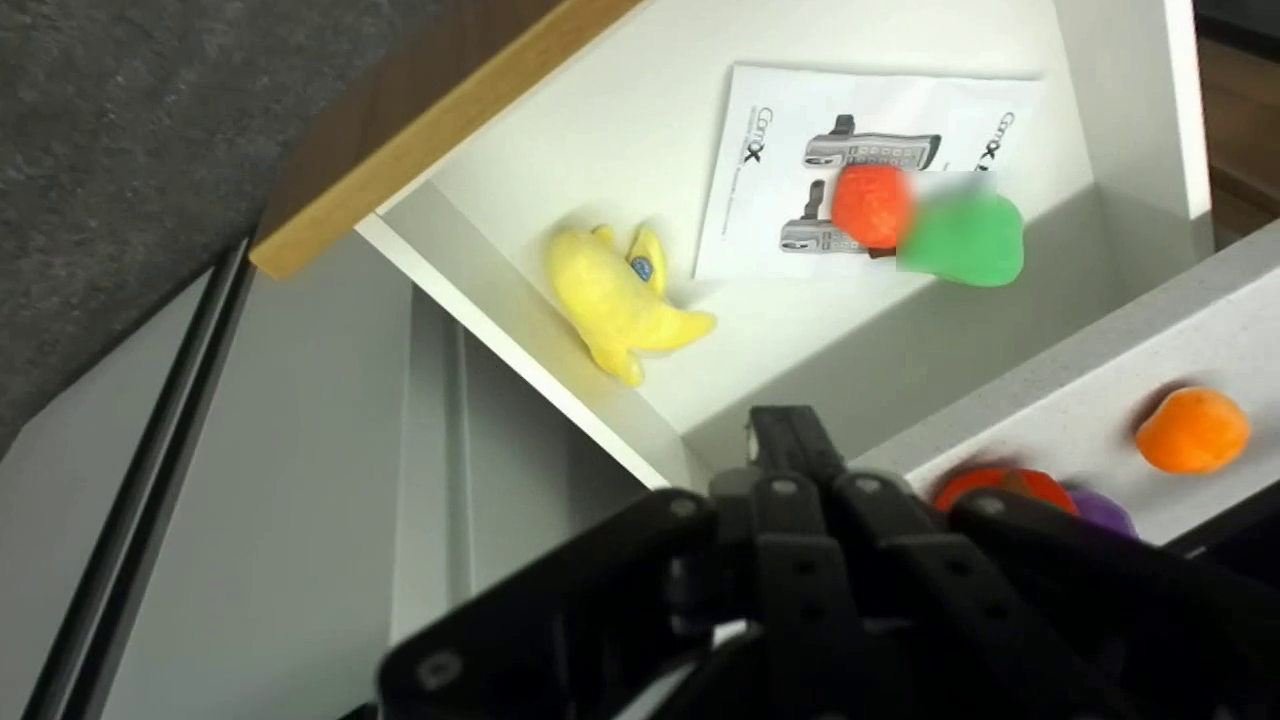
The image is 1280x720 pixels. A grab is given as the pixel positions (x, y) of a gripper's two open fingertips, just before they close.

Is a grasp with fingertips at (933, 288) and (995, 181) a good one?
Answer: Yes

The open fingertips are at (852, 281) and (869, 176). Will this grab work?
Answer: No

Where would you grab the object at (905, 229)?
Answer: [[950, 291], [959, 189]]

